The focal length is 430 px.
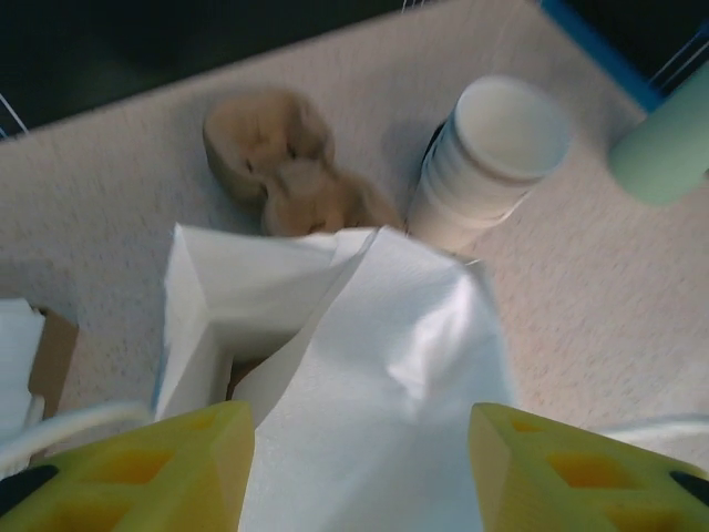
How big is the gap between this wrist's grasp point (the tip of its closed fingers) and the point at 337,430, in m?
0.067

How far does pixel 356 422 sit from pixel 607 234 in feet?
1.596

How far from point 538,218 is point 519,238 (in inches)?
1.69

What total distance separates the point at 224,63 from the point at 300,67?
0.304ft

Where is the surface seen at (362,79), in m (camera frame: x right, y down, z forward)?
(0.011, -0.238, 0.551)

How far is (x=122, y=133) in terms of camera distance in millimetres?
457

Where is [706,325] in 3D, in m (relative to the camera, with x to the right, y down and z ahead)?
(0.406, 0.069, 0.492)

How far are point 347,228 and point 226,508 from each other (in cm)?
32.6

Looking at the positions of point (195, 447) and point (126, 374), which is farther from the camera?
point (126, 374)

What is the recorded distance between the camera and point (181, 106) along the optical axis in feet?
1.589

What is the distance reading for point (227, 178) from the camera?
0.372 meters

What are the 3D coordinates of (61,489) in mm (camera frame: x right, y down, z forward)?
(-40, 31, 59)

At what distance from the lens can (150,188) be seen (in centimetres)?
43.8

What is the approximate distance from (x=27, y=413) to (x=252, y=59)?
44.0 centimetres

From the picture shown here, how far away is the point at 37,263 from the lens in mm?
388

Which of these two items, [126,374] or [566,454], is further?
[126,374]

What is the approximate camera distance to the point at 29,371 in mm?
305

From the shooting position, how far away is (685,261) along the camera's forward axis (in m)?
0.525

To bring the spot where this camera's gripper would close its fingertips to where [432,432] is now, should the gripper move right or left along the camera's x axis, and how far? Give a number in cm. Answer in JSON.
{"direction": "right", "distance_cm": 2.6}

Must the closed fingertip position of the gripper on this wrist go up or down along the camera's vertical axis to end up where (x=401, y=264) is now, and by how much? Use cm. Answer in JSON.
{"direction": "up", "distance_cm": 3.5}

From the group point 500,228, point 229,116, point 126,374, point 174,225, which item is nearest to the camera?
point 126,374

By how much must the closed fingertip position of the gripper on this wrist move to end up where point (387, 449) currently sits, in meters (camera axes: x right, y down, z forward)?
(0.010, 0.032, 0.061)

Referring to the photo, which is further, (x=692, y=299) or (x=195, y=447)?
(x=692, y=299)

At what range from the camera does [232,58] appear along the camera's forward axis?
1.684 ft

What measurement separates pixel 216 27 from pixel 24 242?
29.4cm

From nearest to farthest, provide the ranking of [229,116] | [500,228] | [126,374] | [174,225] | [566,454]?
[566,454]
[126,374]
[229,116]
[174,225]
[500,228]

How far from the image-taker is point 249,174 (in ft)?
1.172
